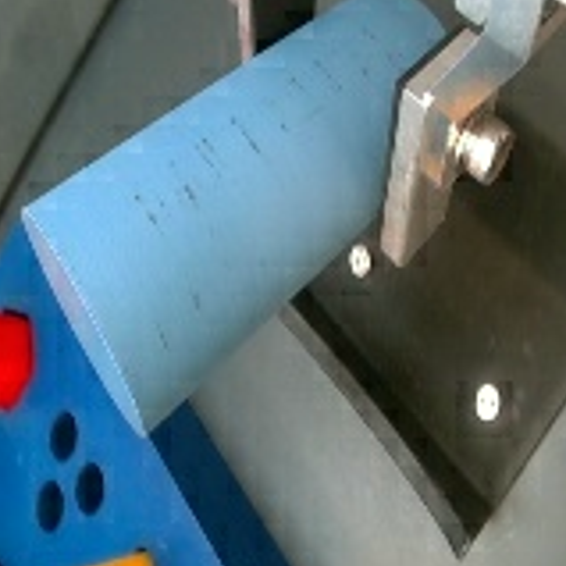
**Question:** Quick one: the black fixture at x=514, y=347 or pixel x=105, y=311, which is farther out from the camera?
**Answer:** black fixture at x=514, y=347

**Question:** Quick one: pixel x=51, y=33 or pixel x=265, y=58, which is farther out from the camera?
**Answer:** pixel x=51, y=33

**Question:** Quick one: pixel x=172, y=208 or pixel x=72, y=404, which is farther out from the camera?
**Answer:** pixel x=72, y=404

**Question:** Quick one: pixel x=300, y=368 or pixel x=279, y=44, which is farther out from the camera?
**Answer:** pixel x=300, y=368

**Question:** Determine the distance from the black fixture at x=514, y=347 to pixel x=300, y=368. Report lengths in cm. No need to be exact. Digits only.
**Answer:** 10

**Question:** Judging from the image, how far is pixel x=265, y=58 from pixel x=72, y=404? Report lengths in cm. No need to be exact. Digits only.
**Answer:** 20

